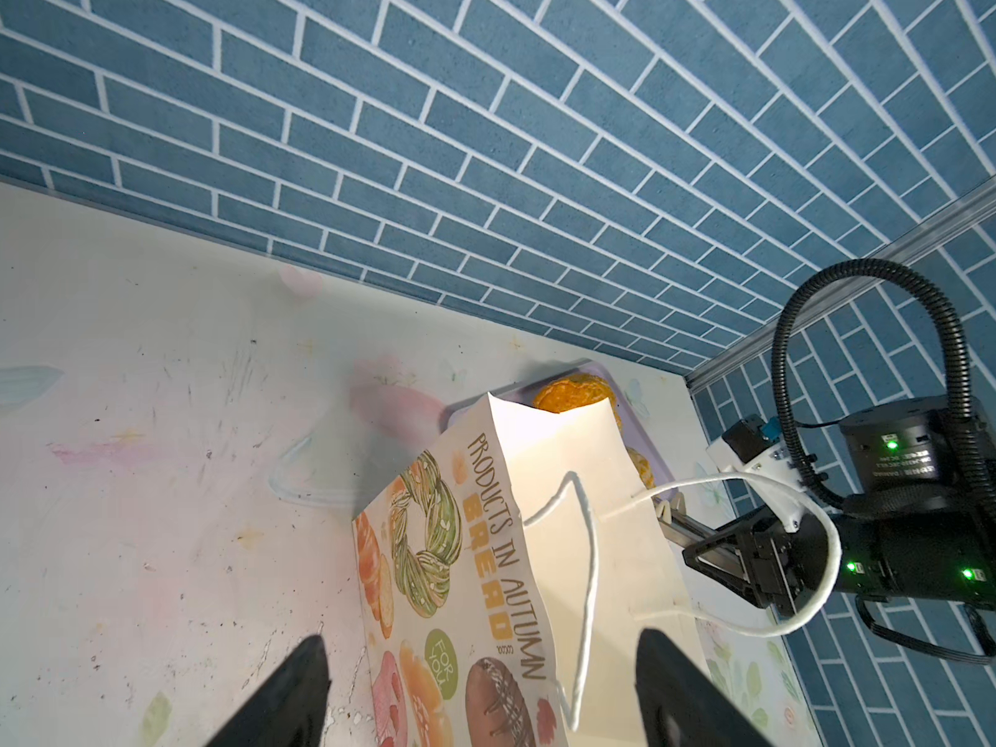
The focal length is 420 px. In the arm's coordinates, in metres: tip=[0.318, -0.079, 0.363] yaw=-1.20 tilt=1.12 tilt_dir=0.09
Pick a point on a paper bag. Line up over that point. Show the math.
Paper bag: at (551, 465)
Where the gripper would land: (265, 685)
Error right in the image ≈ 0.116 m
Error up in the image ≈ 0.110 m
Image right, in the arm's axes = (cos(yaw), sin(yaw)) = (cos(-1.20), sin(-1.20)) = (0.362, -0.932)
Image up, in the arm's axes = (-sin(yaw), cos(yaw)) = (0.932, 0.362)
Move = error right × image right + error up × image up = 0.116 × (0.362, -0.932) + 0.110 × (0.932, 0.362) = (0.145, -0.068) m
New position = tip + move = (0.318, -0.079) + (0.145, -0.068) = (0.463, -0.147) m
Length of the move = √(0.145² + (-0.068)²) = 0.160 m
Lined up to begin with (within 0.02 m)? 0.160 ≥ 0.02, so no
